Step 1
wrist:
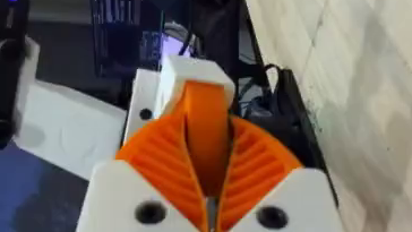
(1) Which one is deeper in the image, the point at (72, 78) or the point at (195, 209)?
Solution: point at (72, 78)
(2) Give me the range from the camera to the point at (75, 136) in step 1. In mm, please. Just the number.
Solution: 332
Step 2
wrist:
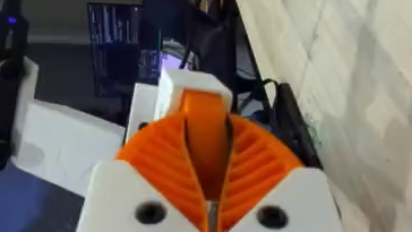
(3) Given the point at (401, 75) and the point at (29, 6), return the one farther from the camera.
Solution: point at (29, 6)
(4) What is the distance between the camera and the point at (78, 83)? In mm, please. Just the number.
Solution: 2715
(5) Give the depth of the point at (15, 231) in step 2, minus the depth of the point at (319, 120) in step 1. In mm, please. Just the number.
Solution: 1525
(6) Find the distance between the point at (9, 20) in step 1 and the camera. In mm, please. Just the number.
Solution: 322
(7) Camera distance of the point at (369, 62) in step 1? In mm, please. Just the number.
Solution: 346
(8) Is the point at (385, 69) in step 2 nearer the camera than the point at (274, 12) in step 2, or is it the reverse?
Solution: point at (385, 69) in step 2
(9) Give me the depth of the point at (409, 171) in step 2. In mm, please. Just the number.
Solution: 294
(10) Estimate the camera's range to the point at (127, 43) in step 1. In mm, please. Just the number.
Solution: 1959
